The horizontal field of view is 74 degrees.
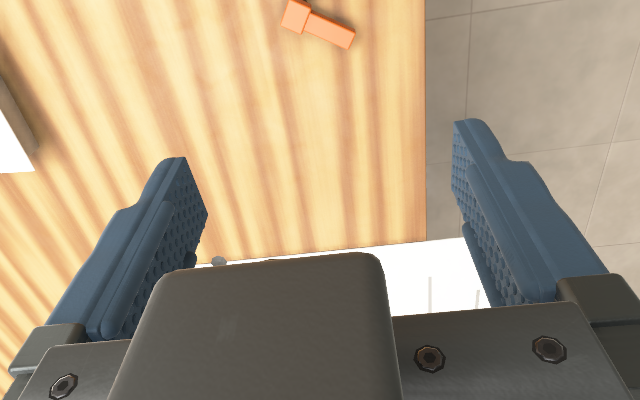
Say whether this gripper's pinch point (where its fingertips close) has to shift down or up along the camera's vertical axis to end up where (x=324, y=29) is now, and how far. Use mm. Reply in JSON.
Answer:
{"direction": "up", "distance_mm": 147}

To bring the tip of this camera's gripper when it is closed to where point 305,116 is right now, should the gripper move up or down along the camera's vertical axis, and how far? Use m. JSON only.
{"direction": "up", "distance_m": 0.080}

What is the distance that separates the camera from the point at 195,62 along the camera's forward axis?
16.88 inches

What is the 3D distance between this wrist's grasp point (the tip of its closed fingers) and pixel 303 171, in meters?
0.349

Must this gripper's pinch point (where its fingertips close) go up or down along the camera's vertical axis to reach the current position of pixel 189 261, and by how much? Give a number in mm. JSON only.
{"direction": "down", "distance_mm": 31}

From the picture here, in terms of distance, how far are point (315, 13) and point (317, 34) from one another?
0.059 feet

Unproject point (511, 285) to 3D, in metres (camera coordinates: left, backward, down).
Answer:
(-0.046, -0.101, 0.020)

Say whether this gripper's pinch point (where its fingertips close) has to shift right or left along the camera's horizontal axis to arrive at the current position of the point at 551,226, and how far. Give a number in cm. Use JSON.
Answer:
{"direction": "right", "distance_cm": 5.2}

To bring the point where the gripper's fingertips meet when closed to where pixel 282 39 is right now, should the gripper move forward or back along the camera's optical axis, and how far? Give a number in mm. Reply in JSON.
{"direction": "forward", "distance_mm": 256}

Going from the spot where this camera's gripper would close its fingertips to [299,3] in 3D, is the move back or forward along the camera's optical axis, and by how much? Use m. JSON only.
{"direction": "forward", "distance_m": 0.222}

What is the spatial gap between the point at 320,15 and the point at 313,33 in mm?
17

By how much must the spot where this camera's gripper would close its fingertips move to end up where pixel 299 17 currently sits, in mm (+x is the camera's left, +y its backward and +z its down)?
(19, -228, -155)

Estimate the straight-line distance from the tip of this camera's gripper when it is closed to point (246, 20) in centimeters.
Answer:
30.1

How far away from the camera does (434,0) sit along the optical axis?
1.083 m

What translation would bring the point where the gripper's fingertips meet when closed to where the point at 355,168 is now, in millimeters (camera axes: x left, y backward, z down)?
(-42, -344, -26)

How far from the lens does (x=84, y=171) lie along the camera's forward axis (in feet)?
1.673

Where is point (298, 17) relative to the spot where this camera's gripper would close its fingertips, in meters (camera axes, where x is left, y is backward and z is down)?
(0.020, -0.228, -0.155)

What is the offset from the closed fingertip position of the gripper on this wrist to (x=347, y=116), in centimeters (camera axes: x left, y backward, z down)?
(-3.0, -30.4, -8.0)

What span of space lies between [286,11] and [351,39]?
0.212ft

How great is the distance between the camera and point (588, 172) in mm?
1387
